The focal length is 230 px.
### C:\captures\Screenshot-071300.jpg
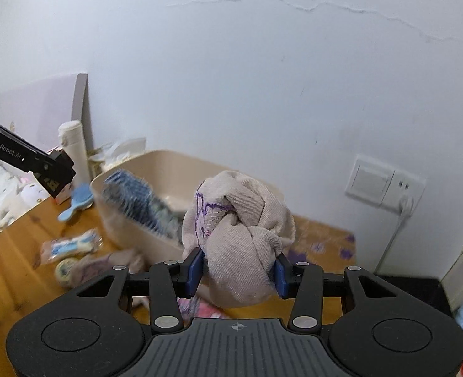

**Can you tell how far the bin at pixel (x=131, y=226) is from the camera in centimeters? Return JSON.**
{"estimate_cm": 28.5}

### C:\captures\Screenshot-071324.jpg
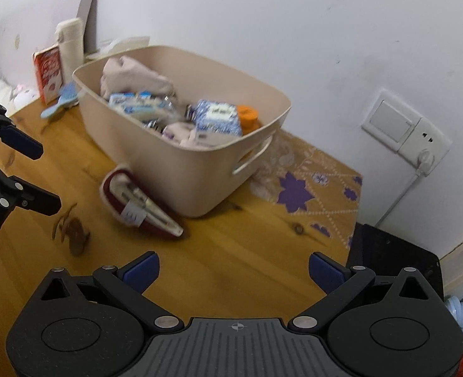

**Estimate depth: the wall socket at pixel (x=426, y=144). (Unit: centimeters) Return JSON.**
{"estimate_cm": 31.1}

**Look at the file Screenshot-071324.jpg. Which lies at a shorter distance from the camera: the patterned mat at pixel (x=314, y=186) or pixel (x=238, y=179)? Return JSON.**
{"estimate": "pixel (x=238, y=179)"}

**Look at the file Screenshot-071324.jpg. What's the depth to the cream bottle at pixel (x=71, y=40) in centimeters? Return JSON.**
{"estimate_cm": 34.2}

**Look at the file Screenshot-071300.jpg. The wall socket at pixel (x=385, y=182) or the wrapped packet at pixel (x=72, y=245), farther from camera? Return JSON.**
{"estimate": "wall socket"}

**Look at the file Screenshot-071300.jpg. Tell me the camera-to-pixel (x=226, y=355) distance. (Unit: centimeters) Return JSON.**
{"estimate_cm": 4.4}

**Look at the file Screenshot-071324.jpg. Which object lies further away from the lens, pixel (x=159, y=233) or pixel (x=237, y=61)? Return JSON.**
{"estimate": "pixel (x=237, y=61)"}

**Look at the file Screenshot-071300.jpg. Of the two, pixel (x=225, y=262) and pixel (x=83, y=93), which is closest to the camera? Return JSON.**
{"estimate": "pixel (x=225, y=262)"}

